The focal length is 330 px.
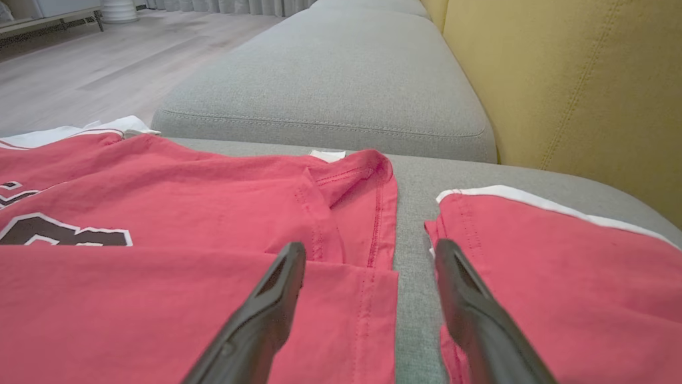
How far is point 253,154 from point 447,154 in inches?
11.06

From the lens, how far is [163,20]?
9.630 feet

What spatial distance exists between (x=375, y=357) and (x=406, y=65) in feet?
1.995

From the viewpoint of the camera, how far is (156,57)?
201.0 cm

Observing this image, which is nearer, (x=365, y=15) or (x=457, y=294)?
(x=457, y=294)

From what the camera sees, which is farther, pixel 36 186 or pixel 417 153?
pixel 417 153

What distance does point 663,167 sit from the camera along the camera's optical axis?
38.3 cm

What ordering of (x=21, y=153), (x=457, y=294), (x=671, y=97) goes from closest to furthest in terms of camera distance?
(x=457, y=294), (x=21, y=153), (x=671, y=97)

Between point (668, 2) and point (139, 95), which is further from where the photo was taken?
point (139, 95)

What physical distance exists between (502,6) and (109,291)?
738 millimetres

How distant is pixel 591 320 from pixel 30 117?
176.6 cm

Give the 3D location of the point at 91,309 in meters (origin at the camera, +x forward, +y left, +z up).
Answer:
(0.148, 0.112, -0.053)

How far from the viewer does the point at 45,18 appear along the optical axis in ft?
6.924

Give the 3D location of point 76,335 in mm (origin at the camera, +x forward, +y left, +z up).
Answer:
(138, 112, -61)

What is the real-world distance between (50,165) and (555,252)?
0.354 m

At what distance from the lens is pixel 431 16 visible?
1.551 metres

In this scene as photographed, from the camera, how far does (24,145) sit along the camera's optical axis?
293mm

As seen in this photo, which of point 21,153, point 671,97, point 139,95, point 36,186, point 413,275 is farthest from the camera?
point 139,95

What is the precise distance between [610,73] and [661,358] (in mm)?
357

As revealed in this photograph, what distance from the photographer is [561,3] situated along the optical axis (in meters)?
0.401

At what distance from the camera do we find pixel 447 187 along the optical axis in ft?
0.926

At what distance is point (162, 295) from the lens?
154 millimetres

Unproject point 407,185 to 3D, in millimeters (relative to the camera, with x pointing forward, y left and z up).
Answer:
(279, -57, 5)
